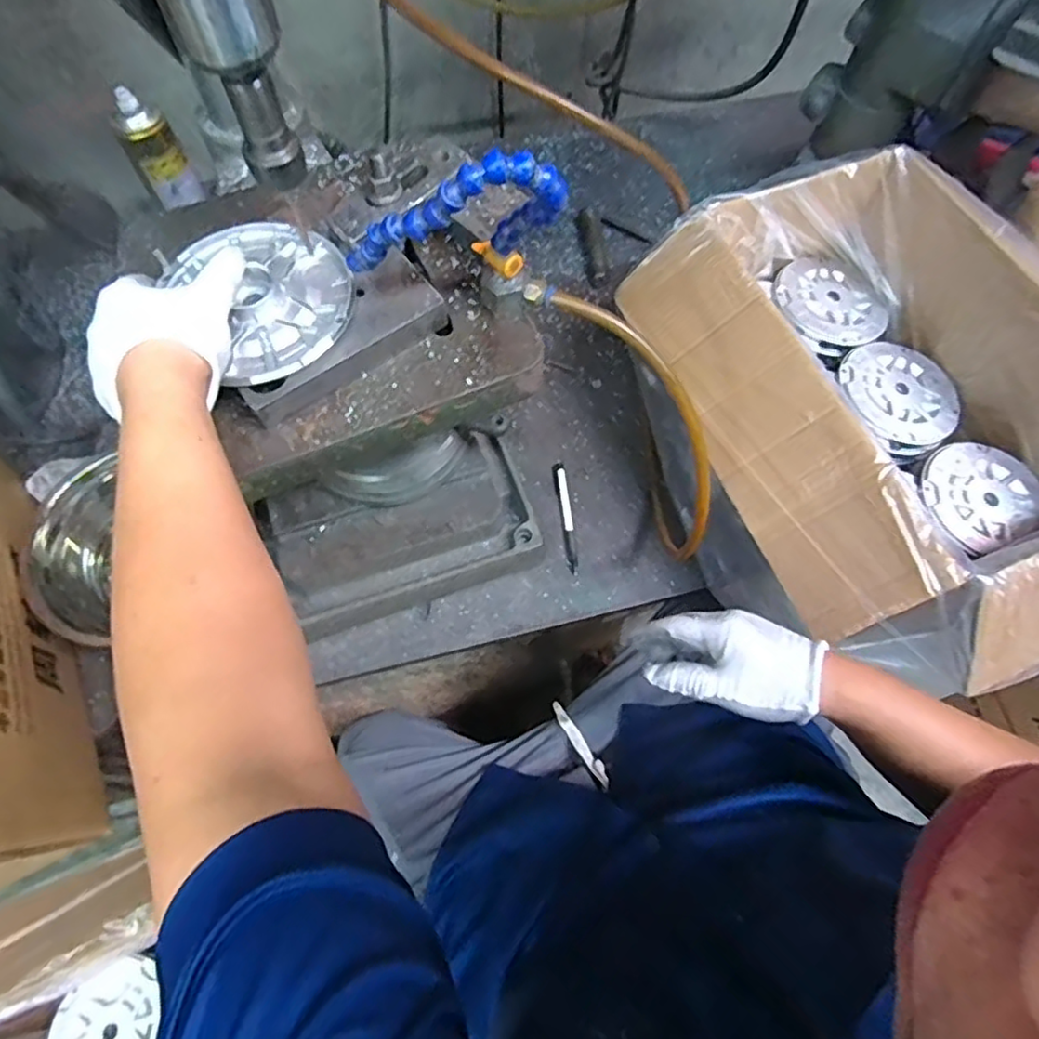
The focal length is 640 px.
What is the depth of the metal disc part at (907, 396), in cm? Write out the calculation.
Edges: (845, 395), (959, 395)
Actual size ≈ 12.9 cm
Size in pixels = 959 − 845 = 114 px
Depth = focal length × actual size ÷ size in pixels = 640 × 12.9 ÷ 114 = 72.4 cm
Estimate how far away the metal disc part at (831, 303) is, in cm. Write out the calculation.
Edges: (776, 306), (886, 306)
Actual size ≈ 13.2 cm
Size in pixels = 886 − 776 = 110 px
Depth = focal length × actual size ÷ size in pixels = 640 × 13.2 ÷ 110 = 76.8 cm
